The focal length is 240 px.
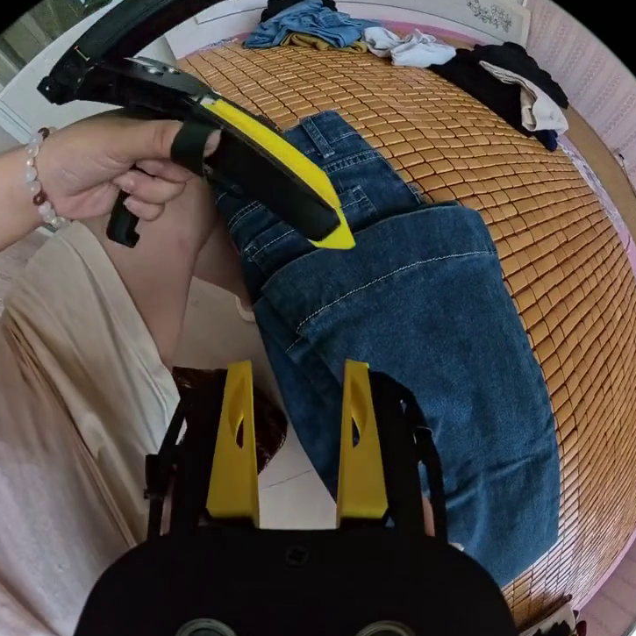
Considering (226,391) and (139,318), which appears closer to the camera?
(226,391)

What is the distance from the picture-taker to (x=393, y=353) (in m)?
0.189

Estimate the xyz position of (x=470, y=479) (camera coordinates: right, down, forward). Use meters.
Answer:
(0.145, 0.140, 0.167)

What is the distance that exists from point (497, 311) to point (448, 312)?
0.058 metres

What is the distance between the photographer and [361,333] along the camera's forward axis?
7.56 inches

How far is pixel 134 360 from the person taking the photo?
0.541ft

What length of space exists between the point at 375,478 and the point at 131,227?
0.204m

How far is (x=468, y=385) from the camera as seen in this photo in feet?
0.604

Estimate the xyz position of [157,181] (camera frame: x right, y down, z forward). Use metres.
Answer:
(-0.099, -0.092, 0.125)

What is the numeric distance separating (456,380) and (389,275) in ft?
0.346

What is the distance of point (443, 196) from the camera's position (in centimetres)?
25.5

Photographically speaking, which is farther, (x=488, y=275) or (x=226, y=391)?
(x=488, y=275)

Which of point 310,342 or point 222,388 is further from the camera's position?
point 310,342

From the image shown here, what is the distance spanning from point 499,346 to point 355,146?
9.15 inches

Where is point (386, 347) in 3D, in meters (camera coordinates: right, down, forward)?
(0.055, 0.023, 0.190)

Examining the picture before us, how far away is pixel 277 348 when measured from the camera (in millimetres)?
209

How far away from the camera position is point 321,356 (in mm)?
191

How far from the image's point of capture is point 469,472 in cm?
16.9

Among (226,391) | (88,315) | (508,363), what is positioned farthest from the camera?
(508,363)

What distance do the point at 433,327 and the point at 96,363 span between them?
0.873ft

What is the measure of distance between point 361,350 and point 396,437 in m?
0.117

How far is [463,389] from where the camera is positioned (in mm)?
184

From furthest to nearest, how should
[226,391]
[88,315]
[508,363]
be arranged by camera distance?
[508,363] → [88,315] → [226,391]
